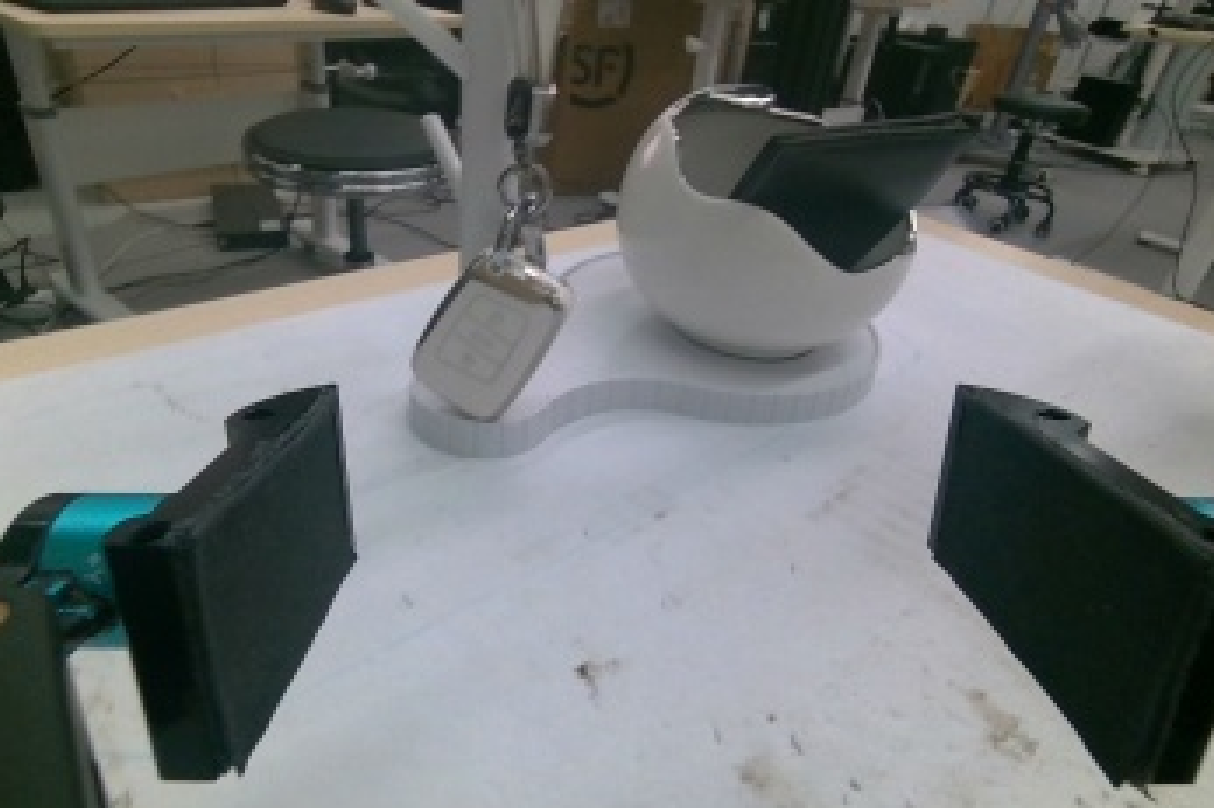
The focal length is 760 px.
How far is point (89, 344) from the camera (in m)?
0.333
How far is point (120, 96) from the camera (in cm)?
155.3
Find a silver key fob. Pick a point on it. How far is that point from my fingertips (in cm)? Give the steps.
Where the fingertips would meet: at (638, 470), depth ≈ 11.4 cm
Silver key fob: at (488, 337), depth ≈ 26.7 cm
Ahead = object depth − fingertip depth = 26.7 − 11.4 = 15.3 cm
Right of the fingertips ≈ -4.0 cm
Down from the fingertips ≈ -3.6 cm
Straight-line distance = √(ahead² + right² + down²) = √(15.3² + (-4.0)² + (-3.6)²) = 16.2 cm
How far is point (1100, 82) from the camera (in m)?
3.601
